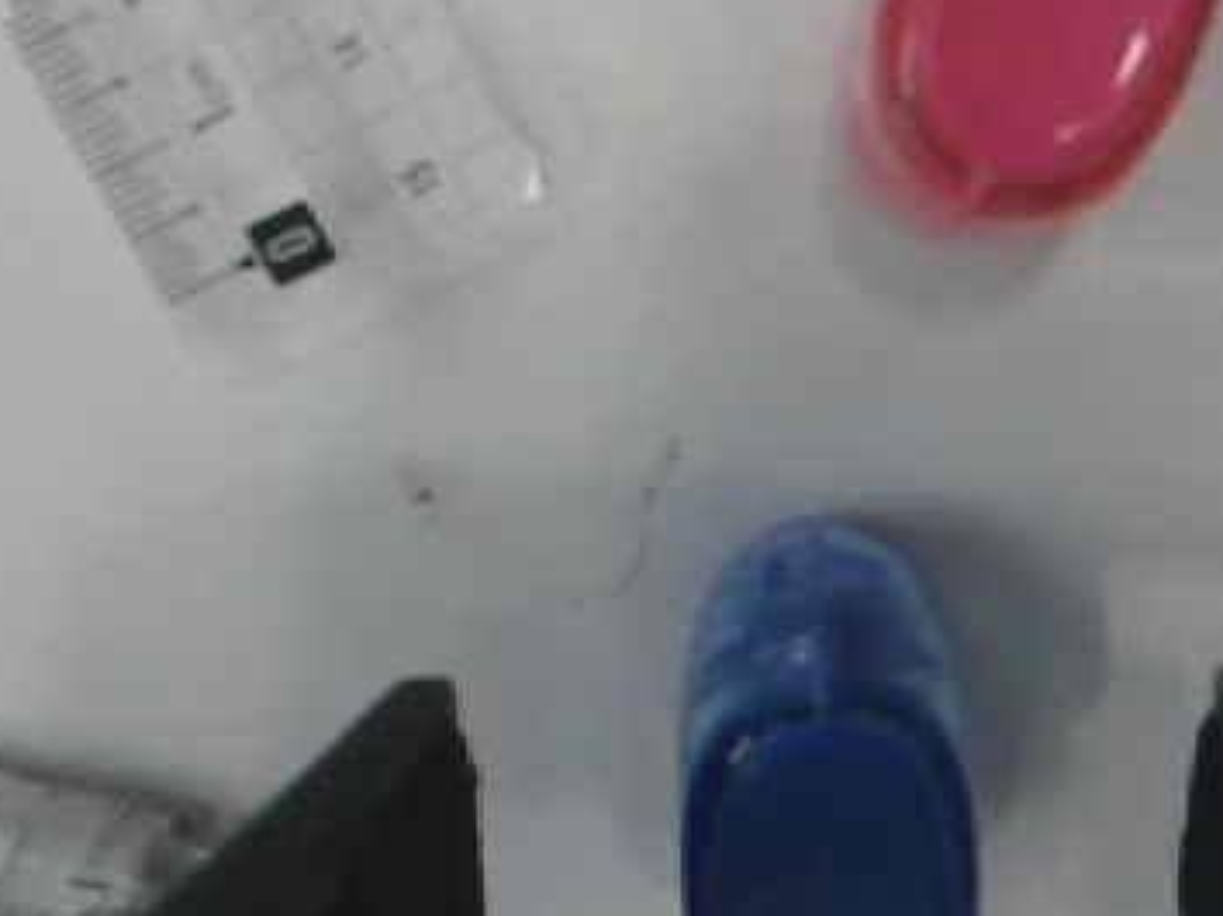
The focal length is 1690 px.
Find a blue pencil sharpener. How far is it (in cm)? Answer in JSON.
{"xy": [827, 827], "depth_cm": 10.7}
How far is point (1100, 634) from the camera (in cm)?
14.3
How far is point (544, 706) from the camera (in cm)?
14.3
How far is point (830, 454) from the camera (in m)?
0.139
